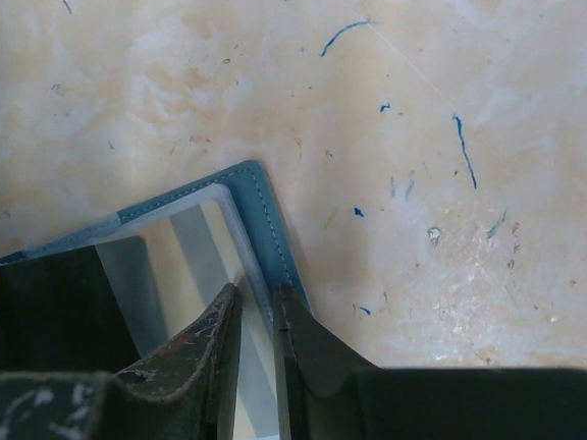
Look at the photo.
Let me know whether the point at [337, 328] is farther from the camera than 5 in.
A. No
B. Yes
B
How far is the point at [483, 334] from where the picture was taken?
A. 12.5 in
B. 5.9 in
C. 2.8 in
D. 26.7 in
B
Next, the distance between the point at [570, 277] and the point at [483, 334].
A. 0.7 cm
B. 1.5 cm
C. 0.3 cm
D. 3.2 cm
D
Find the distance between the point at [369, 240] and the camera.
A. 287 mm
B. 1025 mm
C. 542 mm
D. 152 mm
D
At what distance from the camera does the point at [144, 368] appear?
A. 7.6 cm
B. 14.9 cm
A
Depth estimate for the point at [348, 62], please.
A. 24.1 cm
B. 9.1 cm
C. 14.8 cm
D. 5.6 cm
C
